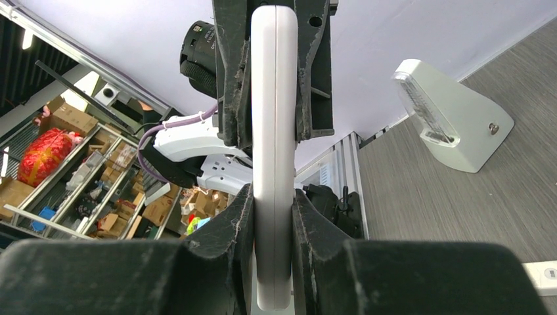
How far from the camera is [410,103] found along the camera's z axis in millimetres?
444

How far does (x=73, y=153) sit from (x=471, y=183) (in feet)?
13.792

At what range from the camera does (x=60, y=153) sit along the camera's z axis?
3.403 metres

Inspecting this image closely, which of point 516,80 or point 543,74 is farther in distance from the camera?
point 516,80

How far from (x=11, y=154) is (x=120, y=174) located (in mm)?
1160

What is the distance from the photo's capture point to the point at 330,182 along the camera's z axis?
2.452 ft

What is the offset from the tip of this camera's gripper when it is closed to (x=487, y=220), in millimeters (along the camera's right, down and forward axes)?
(299, 72, 252)

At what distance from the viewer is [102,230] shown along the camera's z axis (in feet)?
11.016

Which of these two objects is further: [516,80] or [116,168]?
[116,168]

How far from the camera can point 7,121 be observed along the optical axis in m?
3.447

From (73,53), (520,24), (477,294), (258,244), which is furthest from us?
(73,53)

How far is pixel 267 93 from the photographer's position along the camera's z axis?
0.103 m

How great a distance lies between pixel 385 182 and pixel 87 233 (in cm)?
373.9

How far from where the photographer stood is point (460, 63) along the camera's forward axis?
2.082 ft

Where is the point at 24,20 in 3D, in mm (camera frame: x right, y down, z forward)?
(-591, -319, 653)

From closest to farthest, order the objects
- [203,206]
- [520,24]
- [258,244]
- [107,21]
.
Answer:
1. [258,244]
2. [520,24]
3. [107,21]
4. [203,206]

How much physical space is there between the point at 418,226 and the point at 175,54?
25.46 inches

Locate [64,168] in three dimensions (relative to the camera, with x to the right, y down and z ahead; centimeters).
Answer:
(-264.7, 12.1, 345.4)

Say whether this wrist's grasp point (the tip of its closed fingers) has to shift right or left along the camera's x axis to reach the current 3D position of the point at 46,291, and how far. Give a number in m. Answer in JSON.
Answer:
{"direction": "left", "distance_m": 0.022}

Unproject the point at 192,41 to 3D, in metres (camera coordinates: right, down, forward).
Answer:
(-0.080, -0.107, 0.259)

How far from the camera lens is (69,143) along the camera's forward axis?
351.2 cm

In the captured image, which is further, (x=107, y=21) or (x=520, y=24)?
(x=107, y=21)

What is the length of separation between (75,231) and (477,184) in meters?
3.927

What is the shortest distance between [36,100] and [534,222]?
493.4cm

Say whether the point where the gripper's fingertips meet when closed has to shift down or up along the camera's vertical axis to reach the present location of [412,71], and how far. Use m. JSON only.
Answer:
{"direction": "up", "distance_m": 0.139}

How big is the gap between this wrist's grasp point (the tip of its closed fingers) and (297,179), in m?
0.760

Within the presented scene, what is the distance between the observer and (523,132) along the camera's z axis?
42.7 cm
